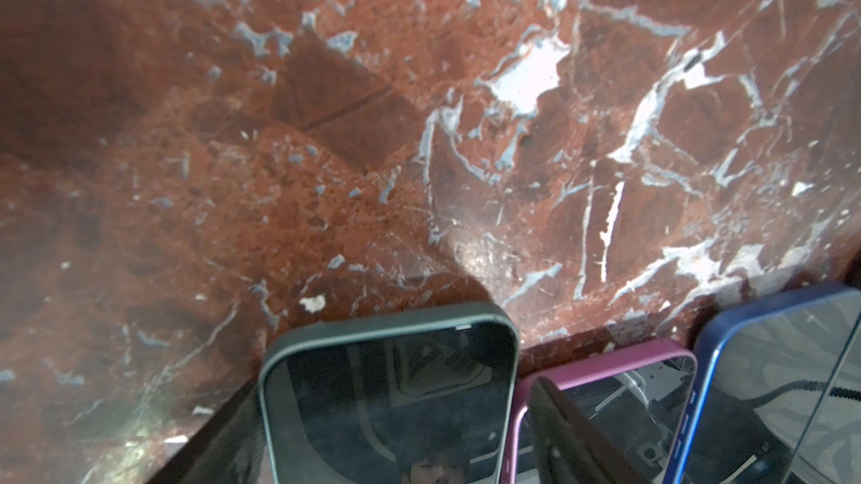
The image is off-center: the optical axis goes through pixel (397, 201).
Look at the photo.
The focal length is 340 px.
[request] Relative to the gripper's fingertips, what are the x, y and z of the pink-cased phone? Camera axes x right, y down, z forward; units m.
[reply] (0.070, 0.000, 0.016)
